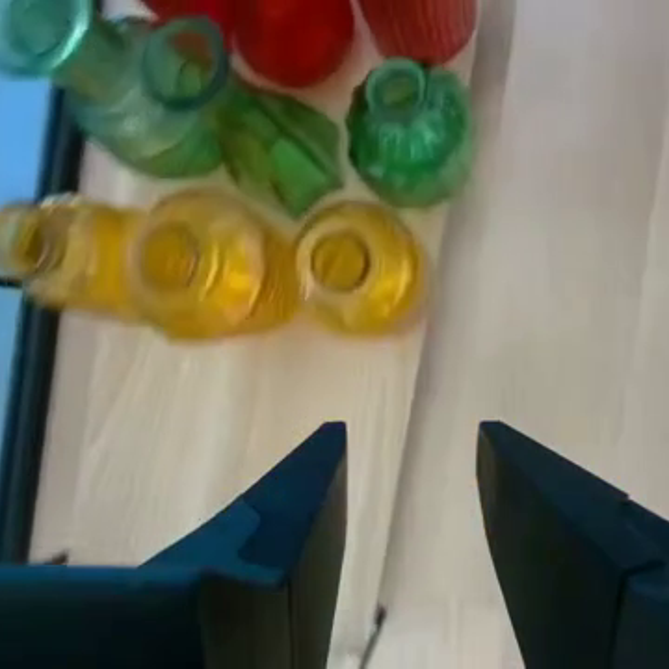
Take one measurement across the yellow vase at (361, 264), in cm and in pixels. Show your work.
True span ≈ 5.8 cm
Edges: (361, 203), (361, 333)
Apparent span = 333 - 203 = 130 px
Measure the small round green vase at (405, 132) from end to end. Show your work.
True span ≈ 5.9 cm
Edges: (350, 139), (473, 125)
Apparent span = sqrt((473 - 350)^2 + (139 - 125)^2) = 124 px
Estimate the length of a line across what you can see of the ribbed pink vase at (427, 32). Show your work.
True span ≈ 5.4 cm
Edges: (372, 32), (472, 32)
Apparent span = 472 - 372 = 100 px
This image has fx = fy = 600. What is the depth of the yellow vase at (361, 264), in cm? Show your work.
Depth = focal length * true span / apparent span = 600 * 5.8 / 130 = 26.8 cm
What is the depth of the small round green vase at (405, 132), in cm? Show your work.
Depth = focal length * true span / apparent span = 600 * 5.9 / 124 = 28.5 cm
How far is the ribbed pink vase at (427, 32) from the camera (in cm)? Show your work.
Depth = focal length * true span / apparent span = 600 * 5.4 / 100 = 32.4 cm
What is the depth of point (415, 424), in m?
0.37
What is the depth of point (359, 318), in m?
0.27
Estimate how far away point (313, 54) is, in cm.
31.2
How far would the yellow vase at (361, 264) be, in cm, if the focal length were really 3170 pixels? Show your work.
Depth = focal length * true span / apparent span = 3170 * 5.8 / 130 = 141.4 cm
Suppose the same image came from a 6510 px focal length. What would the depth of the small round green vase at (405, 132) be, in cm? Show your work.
Depth = focal length * true span / apparent span = 6510 * 5.9 / 124 = 309.8 cm
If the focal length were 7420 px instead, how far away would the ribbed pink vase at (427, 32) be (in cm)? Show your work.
Depth = focal length * true span / apparent span = 7420 * 5.4 / 100 = 400.7 cm
